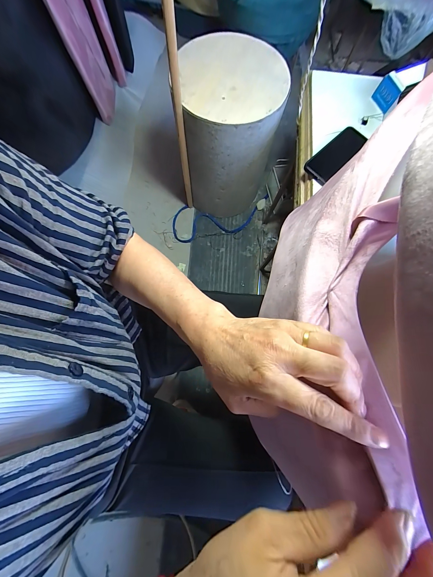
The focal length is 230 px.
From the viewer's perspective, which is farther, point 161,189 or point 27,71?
point 161,189

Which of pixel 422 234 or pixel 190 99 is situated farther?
pixel 190 99

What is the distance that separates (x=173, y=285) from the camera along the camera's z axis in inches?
10.08

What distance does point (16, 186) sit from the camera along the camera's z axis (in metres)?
0.16

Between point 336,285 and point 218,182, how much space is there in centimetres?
63.6

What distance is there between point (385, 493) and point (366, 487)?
0.41 inches

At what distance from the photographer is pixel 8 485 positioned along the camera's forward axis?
0.14 metres

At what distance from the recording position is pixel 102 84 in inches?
27.43

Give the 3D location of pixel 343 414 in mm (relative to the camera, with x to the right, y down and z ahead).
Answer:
(81, 81, 148)

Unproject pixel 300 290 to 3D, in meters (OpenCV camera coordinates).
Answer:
(0.083, 0.002, 0.227)

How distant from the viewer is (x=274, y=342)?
17.2 cm

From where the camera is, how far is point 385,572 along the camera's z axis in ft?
0.33

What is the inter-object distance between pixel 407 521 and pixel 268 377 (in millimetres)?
92

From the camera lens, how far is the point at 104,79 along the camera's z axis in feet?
2.29

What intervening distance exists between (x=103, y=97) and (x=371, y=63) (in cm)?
105.3

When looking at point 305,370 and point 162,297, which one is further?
point 162,297

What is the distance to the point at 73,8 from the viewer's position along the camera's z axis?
517 mm

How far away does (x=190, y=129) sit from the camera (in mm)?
583

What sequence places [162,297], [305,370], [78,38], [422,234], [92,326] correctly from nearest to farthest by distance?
[422,234], [305,370], [92,326], [162,297], [78,38]

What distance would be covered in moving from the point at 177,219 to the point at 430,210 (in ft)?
3.08

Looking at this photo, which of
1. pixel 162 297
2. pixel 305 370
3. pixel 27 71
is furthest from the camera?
pixel 27 71

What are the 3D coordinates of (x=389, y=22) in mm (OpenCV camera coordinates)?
(477, -734, 639)

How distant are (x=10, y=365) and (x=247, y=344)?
14.8cm
